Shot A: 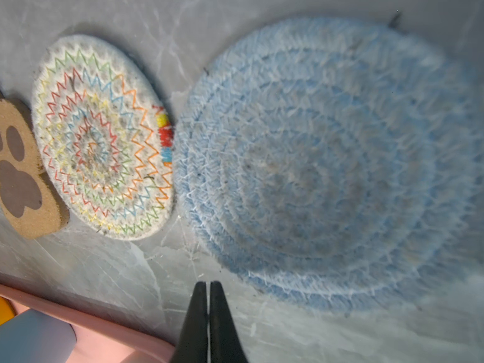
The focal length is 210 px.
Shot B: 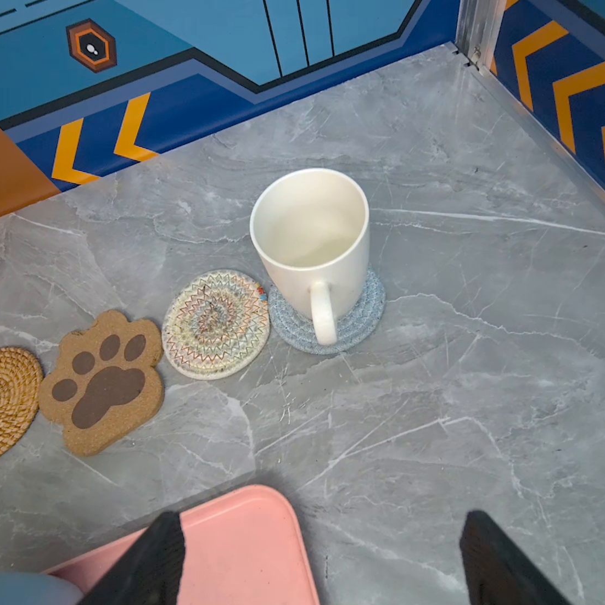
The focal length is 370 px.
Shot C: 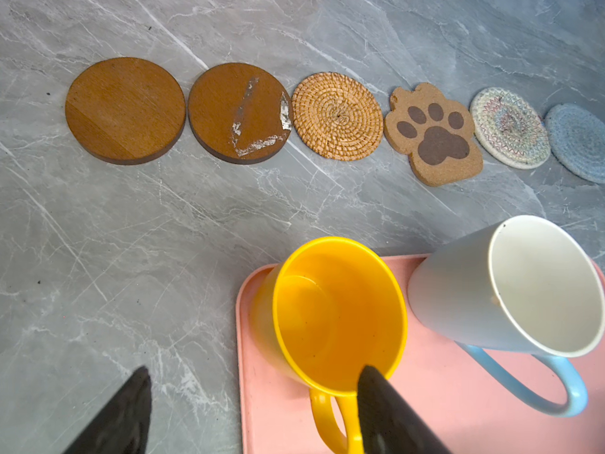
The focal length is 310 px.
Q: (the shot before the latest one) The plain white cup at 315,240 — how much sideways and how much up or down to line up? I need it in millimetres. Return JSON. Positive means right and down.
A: {"right_mm": -6, "down_mm": -4}
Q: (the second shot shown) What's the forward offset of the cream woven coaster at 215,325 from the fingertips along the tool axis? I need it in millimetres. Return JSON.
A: {"answer_mm": 243}
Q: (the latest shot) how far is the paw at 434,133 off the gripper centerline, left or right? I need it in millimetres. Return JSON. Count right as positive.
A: {"right_mm": 208}
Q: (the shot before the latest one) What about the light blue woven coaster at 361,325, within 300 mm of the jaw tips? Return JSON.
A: {"answer": true}
